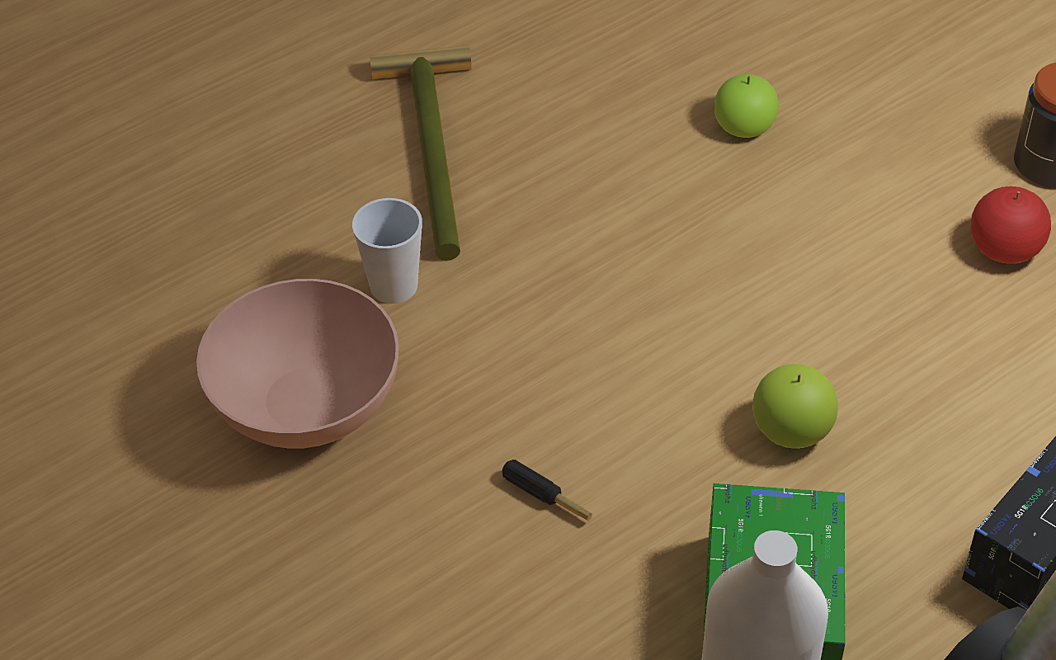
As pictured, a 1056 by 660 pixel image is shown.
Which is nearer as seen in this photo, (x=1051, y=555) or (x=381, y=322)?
(x=1051, y=555)

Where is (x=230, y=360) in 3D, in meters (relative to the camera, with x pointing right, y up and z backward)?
(-0.283, -0.029, -1.842)

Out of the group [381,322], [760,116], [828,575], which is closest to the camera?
[828,575]

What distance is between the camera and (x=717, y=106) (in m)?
2.047

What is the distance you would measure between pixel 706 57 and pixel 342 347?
0.572m

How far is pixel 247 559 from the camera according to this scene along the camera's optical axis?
1.730m

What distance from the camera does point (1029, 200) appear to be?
1905mm

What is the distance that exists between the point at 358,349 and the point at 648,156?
40.4 centimetres

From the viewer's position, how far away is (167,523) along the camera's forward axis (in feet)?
5.765

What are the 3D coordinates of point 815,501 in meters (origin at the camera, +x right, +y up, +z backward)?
(0.246, -0.146, -1.659)

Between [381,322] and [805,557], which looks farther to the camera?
[381,322]

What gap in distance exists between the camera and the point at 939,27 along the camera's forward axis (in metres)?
2.182

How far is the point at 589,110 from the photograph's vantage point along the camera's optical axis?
82.81 inches

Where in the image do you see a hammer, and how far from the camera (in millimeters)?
[430,129], 2052 millimeters

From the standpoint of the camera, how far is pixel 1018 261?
1921mm

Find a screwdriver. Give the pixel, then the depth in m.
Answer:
(540, 487), 1.752 m

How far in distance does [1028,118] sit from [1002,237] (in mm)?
152

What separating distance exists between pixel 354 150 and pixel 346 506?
0.466 metres

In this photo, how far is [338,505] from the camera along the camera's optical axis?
176.7 cm
